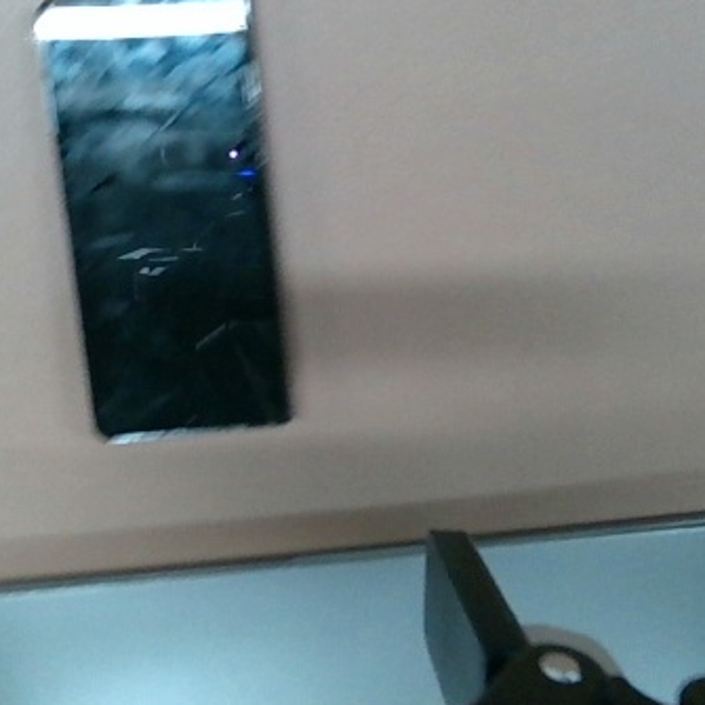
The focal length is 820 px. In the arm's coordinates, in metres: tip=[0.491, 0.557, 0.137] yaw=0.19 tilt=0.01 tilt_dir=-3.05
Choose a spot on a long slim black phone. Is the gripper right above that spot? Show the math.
Long slim black phone: pixel (150, 66)
Where the gripper would land: (219, 376)
Gap right in the image ≈ -0.022 m
Gap up in the image ≈ 0.110 m
Image right, in the arm's axes = (cos(yaw), sin(yaw)) = (cos(0.19), sin(0.19)) = (0.982, 0.189)
Image up, in the arm's axes = (-sin(yaw), cos(yaw)) = (-0.189, 0.982)
Move = gap right × image right + gap up × image up = -0.022 × (0.982, 0.189) + 0.110 × (-0.189, 0.982) = (-0.042, 0.104) m
New position = tip + move = (0.491, 0.557) + (-0.042, 0.104) = (0.449, 0.661) m
Distance to move = √((-0.042)² + 0.104²) = 0.112 m
Lined up (within 0.02 m)? 0.112 ≥ 0.02, so no
